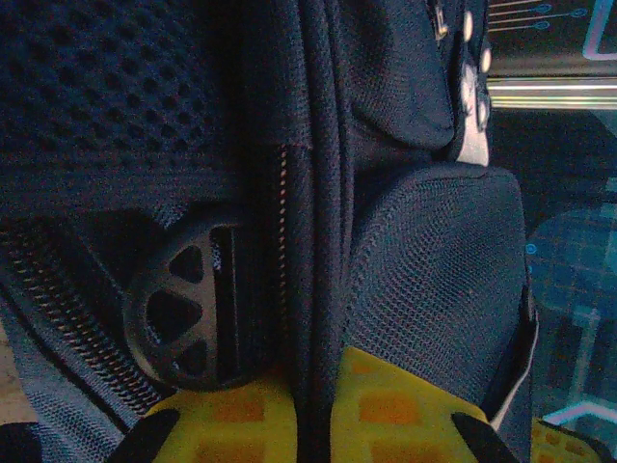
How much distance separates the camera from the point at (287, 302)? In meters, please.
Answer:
0.070m.
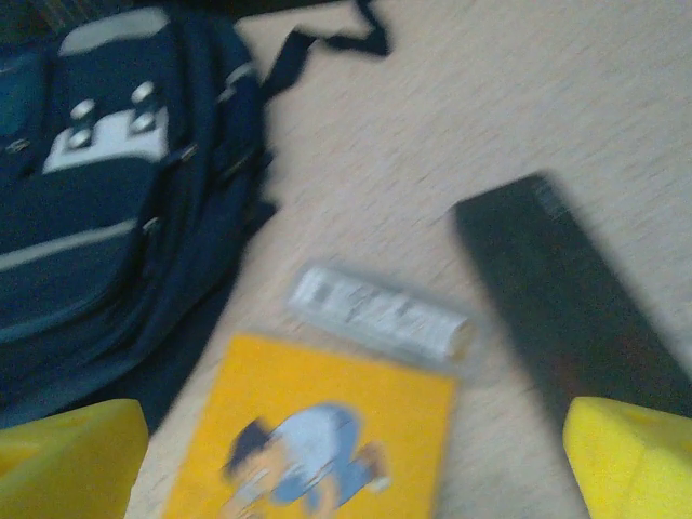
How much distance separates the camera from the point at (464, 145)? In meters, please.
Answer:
0.322m.
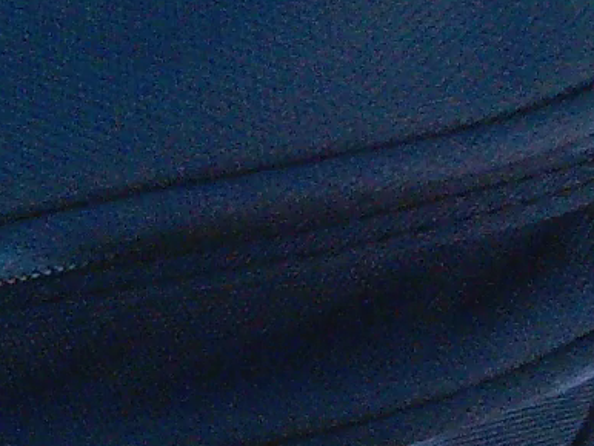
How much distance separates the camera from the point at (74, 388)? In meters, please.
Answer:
0.094m.
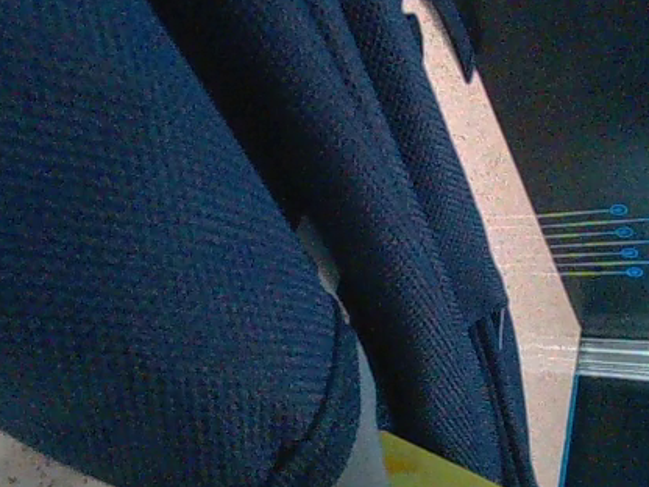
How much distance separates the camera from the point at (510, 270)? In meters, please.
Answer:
0.602m.
